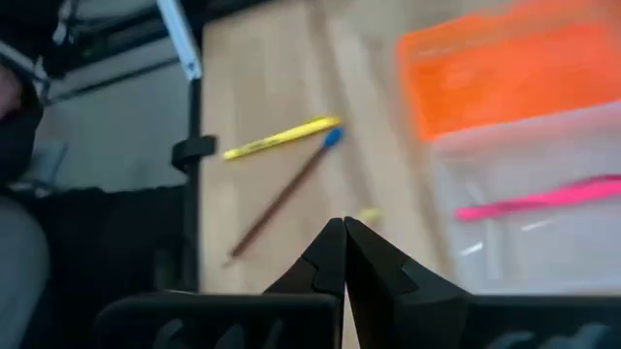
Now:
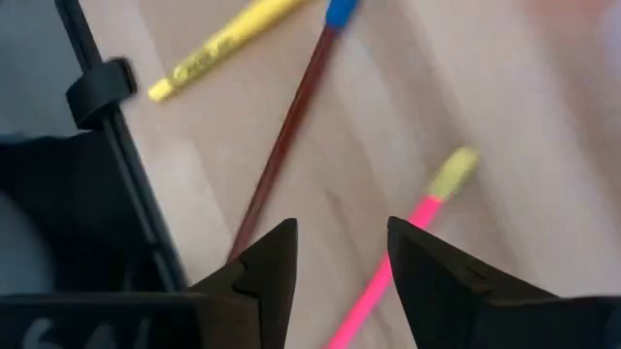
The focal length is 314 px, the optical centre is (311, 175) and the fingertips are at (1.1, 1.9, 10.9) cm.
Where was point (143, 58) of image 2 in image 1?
[226, 138]
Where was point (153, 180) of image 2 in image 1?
[205, 199]
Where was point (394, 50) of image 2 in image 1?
[351, 162]
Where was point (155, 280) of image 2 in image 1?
[177, 266]
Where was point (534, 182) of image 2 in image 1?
[402, 228]
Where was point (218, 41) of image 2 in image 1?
[270, 139]
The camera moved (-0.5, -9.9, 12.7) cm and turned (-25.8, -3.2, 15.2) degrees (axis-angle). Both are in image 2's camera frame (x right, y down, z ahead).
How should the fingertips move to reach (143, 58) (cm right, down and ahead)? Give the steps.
In image 1: (226, 138)
Lens distortion: small
Corrected for the turn = (226, 138) rotated by (25.8, 3.2, -15.2) degrees = (205, 6)
Shift in x = 205 - 143 = 62 px
Pixels from centre = 205 - 311 = -106 px
Depth = (focal length * move right - pixels from centre * move ahead) / shift = (314 * (-0.5) - (-106) * 12.7) / 62 = (-157 - (-1346.2)) / 62 = 1189.2 / 62 = 19.2 cm
Right of the camera ~ -10.4 cm
Down from the camera ~ -7.3 cm
From the fingertips = (right, down, depth) - fingertips = (-10.4, -7.3, 19.2) - (1.1, 1.9, 10.9) = (-11.5, -9.2, 8.3) cm
Between the fingers? no
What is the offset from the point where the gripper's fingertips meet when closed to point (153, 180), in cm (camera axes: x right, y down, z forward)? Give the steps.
In image 1: (205, 199)
Lens distortion: small
Corrected for the turn = (205, 199) rotated by (25.8, 3.2, -15.2) degrees = (211, 81)
Shift in y = 81 - 180 = -99 px
Pixels from centre = 81 - 175 = -94 px
Depth = (focal length * move down - pixels from centre * move ahead) / shift = (314 * (-9.9) - (-94) * 12.7) / (-99) = (-3108.6 - (-1193.8)) / (-99) = -1914.8 / (-99) = 19.3 cm
Right of the camera = (x - centre x) * depth / focal length = (153 - 311) * 19.3 / 314 = -9.7 cm
Down from the camera = (y - centre y) * depth / focal length = (180 - 175) * 19.3 / 314 = 0.3 cm
From the fingertips = (right, down, depth) - fingertips = (-9.7, 0.3, 19.3) - (1.1, 1.9, 10.9) = (-10.8, -1.6, 8.4) cm
Between the fingers? no
